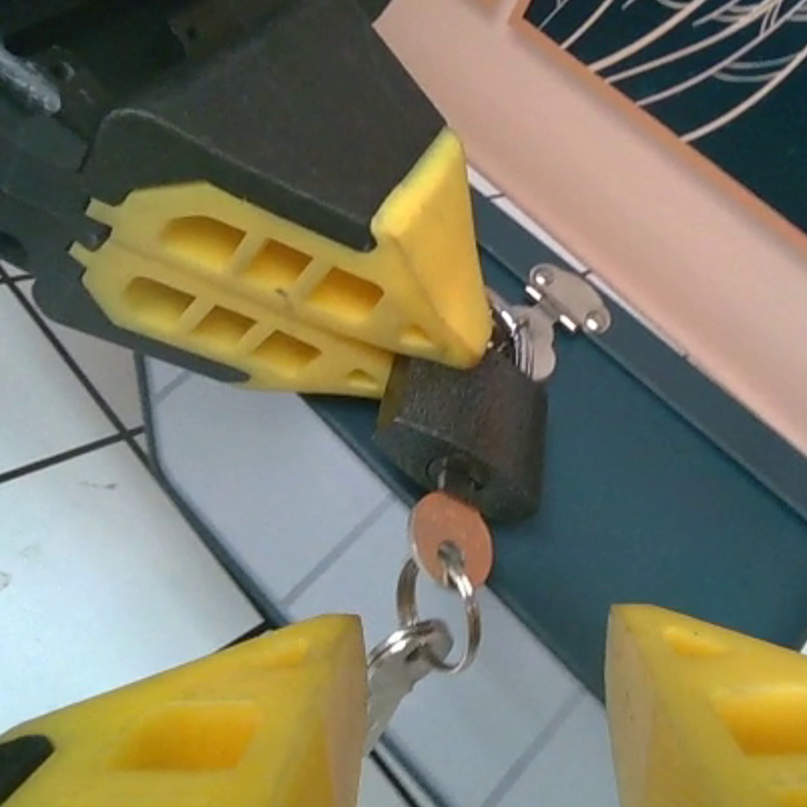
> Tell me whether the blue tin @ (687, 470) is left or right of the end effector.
right
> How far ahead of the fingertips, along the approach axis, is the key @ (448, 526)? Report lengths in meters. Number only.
0.040
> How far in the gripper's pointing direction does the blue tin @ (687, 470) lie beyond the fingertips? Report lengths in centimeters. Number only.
6.9
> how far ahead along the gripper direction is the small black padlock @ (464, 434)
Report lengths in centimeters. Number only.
4.6
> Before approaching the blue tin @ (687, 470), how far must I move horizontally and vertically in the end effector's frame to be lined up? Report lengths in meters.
right by 0.044, down by 0.022
